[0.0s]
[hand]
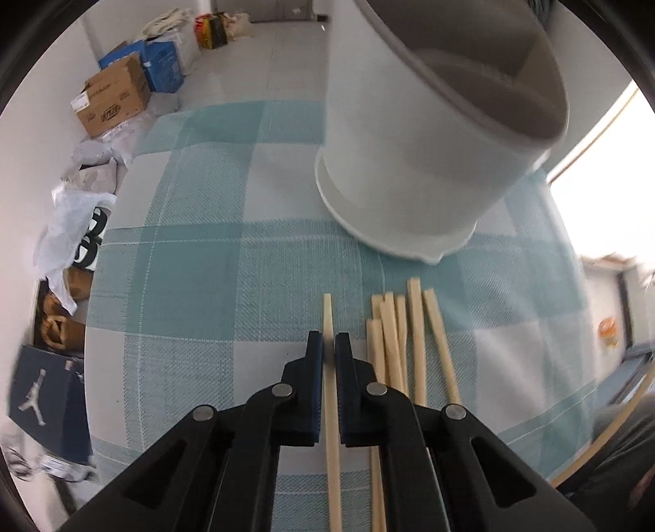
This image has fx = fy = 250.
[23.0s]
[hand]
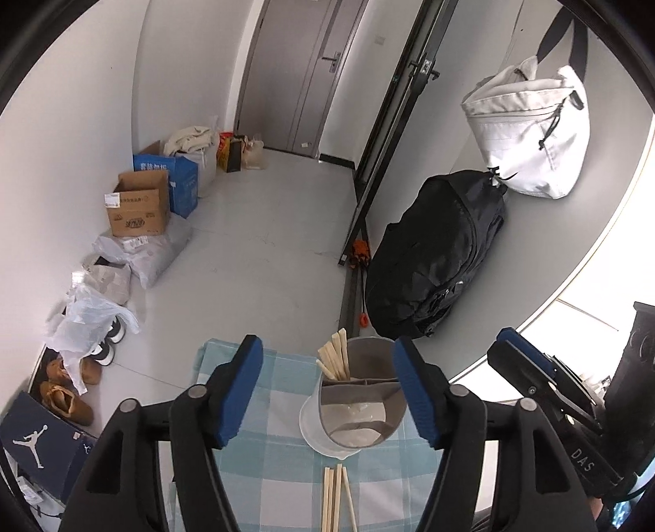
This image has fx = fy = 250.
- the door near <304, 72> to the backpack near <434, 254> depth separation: 1268mm.
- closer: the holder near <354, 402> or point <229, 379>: Point <229, 379>.
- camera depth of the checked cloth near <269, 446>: 283mm.
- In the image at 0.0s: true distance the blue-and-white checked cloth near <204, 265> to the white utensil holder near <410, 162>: 118mm.
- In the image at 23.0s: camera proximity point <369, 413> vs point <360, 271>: Point <369, 413>.
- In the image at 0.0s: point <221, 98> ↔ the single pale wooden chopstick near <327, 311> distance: 1083mm.
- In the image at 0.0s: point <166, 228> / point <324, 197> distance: 102mm.
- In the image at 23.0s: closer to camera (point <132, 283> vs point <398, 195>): Point <132, 283>.
